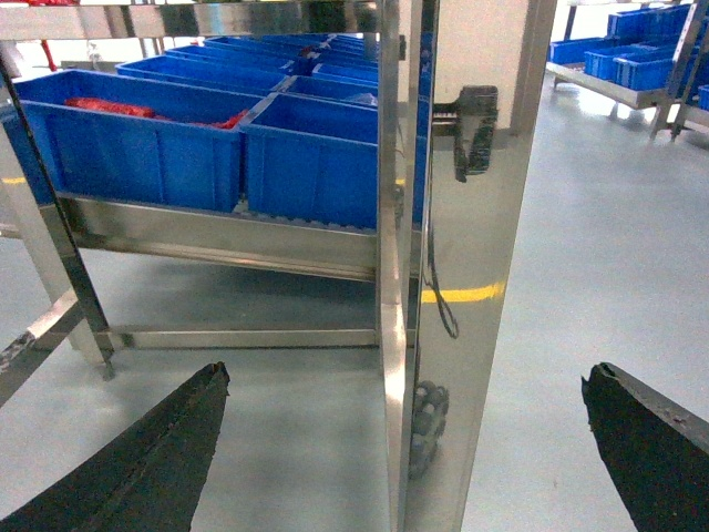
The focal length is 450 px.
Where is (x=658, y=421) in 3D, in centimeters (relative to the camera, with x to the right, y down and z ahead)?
(5.1, 2.5, 7.6)

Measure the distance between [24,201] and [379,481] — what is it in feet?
2.34

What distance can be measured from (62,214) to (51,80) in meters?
0.40

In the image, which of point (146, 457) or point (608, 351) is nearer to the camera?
point (146, 457)

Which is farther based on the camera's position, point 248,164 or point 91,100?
point 91,100

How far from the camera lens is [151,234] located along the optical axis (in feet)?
2.78

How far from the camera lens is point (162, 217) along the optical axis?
825 mm

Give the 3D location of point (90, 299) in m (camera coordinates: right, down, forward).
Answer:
(-0.503, 0.046, 0.817)

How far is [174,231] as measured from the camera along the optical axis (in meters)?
0.84

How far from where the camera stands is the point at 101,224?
83.6cm

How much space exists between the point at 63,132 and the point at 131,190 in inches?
5.58

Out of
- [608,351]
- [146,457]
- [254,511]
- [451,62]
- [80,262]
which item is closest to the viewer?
[146,457]

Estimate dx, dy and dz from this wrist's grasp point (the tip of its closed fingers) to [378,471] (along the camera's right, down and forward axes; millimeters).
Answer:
(18, 298, 619)

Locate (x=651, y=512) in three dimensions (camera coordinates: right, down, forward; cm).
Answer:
(5.2, 4.3, 7.9)

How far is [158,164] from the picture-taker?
2.679ft

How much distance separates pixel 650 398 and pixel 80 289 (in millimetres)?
904

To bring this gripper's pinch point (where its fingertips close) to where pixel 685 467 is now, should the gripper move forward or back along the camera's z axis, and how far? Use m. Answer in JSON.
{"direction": "back", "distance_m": 0.031}

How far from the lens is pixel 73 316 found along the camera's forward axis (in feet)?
2.53

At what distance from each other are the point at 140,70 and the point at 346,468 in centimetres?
121.6

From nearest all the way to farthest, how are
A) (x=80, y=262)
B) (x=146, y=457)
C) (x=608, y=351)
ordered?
(x=146, y=457), (x=80, y=262), (x=608, y=351)

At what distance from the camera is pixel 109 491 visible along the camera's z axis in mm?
66

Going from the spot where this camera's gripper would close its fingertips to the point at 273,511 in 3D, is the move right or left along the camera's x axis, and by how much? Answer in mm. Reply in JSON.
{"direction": "left", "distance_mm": 142}

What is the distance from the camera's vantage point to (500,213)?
0.574 feet

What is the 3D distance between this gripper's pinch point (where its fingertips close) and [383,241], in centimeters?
62.7

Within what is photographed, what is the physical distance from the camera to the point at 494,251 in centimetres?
18.4

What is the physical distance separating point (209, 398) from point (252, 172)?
79.4cm
